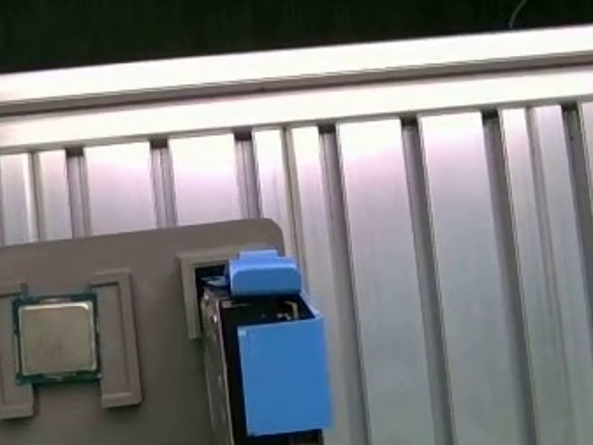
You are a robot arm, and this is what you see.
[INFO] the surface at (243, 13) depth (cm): 117.7
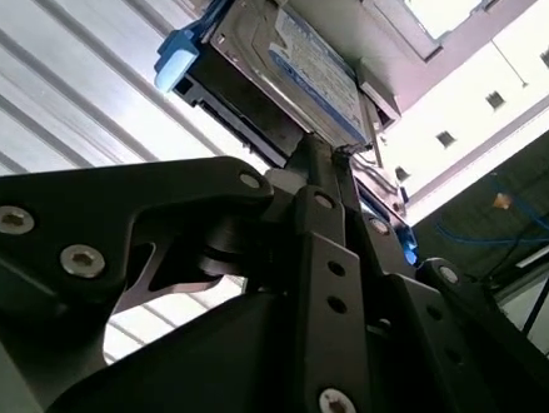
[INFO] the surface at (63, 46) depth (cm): 31.6
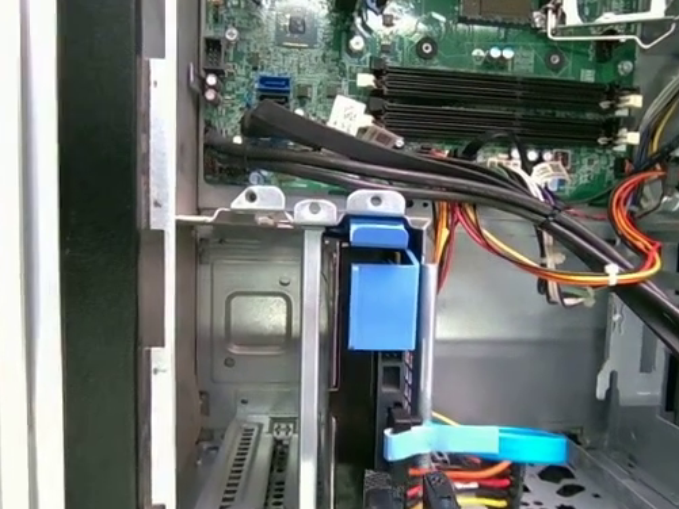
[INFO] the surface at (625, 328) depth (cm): 26.9
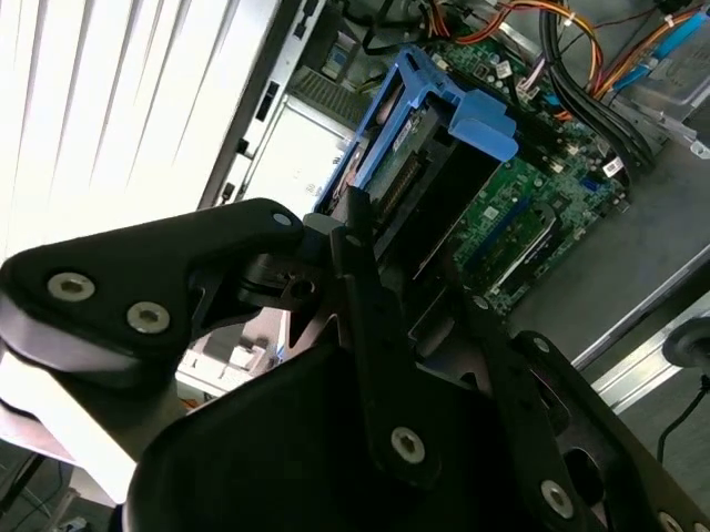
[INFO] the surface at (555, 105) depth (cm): 38.2
